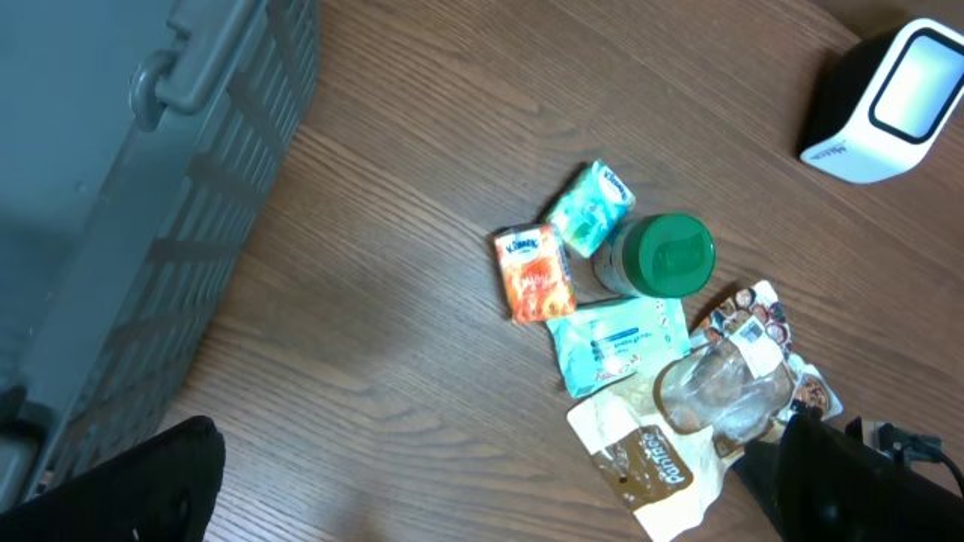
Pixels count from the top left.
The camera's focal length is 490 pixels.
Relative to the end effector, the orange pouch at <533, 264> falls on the right.
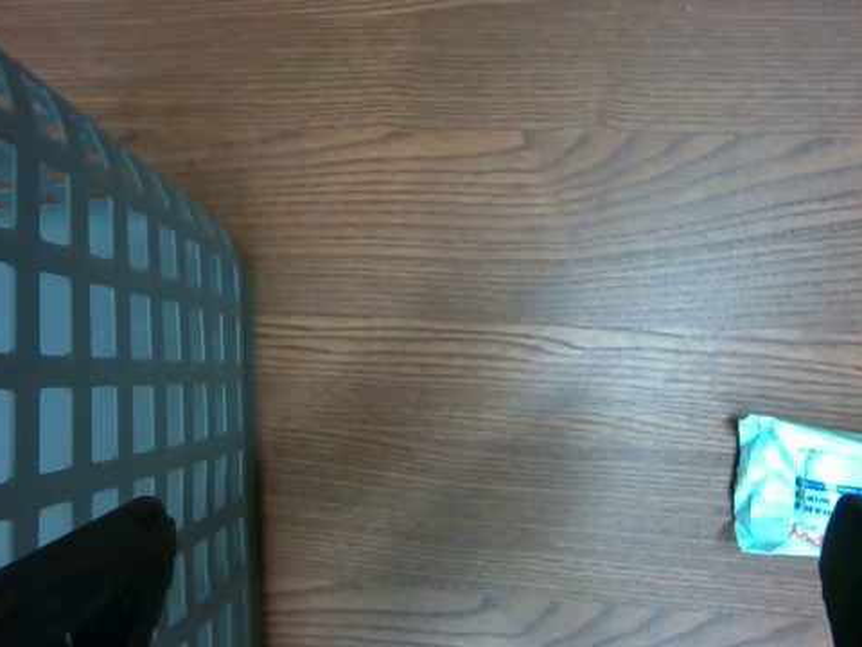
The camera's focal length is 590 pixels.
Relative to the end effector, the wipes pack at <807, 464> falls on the right.
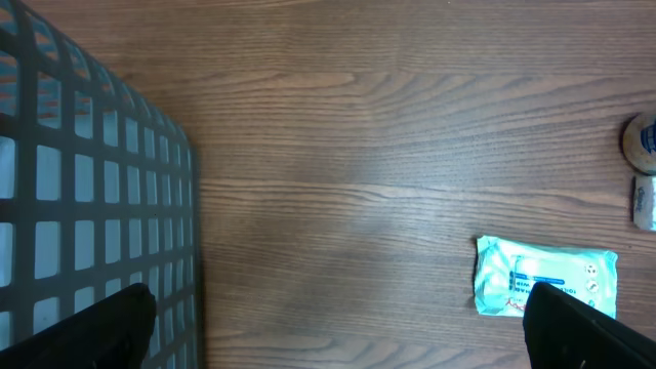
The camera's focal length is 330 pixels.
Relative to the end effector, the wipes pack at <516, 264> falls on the right.
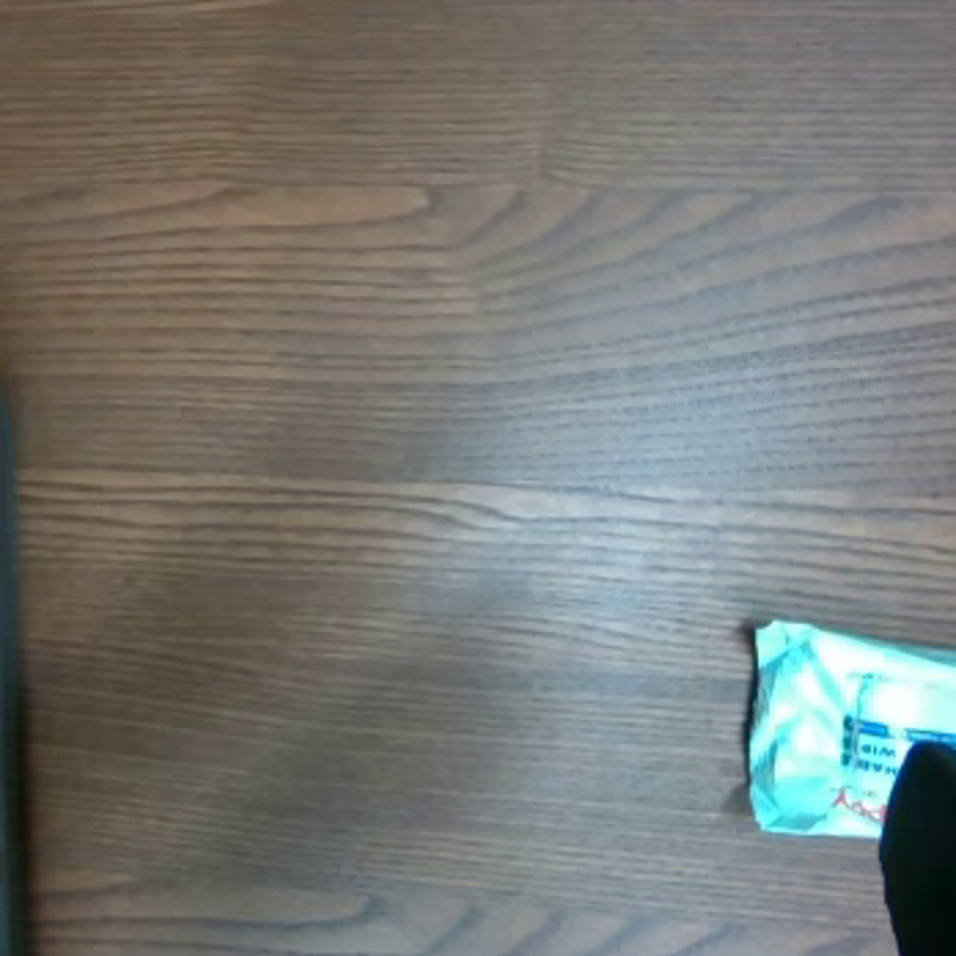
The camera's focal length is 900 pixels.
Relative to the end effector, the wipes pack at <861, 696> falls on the right.
